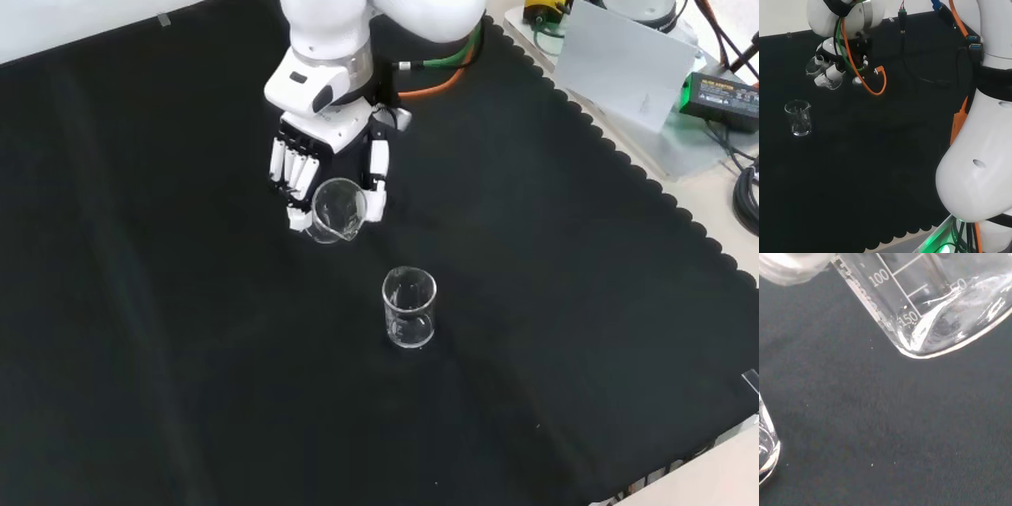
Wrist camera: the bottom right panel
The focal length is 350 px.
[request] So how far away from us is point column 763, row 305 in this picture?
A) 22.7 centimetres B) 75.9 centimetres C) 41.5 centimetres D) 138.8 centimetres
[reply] C
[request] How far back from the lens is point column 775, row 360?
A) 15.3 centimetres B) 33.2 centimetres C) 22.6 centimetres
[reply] B
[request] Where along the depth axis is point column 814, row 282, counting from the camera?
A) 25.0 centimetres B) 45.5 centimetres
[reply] B
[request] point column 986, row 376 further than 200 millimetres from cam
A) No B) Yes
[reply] B
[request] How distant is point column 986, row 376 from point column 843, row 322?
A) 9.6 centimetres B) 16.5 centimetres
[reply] B
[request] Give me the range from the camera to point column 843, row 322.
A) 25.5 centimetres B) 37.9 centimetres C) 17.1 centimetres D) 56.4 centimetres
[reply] B
